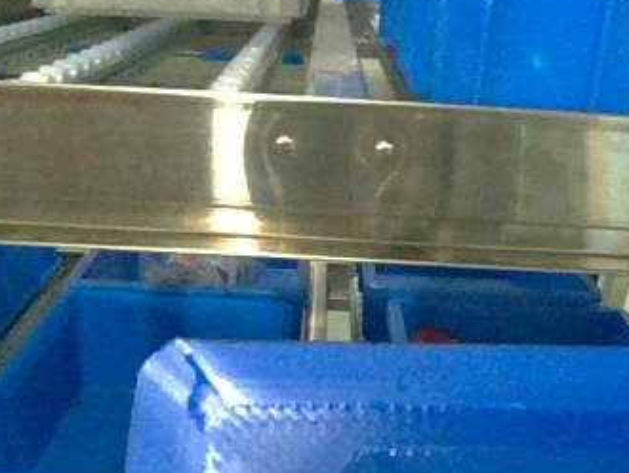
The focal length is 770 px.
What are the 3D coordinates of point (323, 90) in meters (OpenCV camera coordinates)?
(0.005, -0.088, 0.469)

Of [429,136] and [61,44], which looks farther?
[61,44]

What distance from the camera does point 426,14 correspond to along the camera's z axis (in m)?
0.454

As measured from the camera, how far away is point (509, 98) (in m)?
0.442

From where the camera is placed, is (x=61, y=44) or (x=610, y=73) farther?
(x=61, y=44)

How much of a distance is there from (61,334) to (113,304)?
0.279ft

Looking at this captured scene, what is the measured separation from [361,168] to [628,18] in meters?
0.168

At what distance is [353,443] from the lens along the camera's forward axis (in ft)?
0.223

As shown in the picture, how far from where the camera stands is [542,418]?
2.74 inches

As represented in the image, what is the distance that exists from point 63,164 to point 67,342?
64.7cm

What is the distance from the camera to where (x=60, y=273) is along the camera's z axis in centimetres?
150.1

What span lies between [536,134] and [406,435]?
38.9 cm

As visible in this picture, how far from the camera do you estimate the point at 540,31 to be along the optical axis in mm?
427

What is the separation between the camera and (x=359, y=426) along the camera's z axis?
6.9 cm

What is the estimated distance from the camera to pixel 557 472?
2.62 inches

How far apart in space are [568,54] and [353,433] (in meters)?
0.407

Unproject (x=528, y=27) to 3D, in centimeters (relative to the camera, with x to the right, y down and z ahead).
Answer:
(11.8, -11.5, 42.7)

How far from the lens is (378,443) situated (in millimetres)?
68

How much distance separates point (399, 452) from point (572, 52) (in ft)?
1.336

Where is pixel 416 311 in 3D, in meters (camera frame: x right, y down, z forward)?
(0.146, 0.109, 1.102)
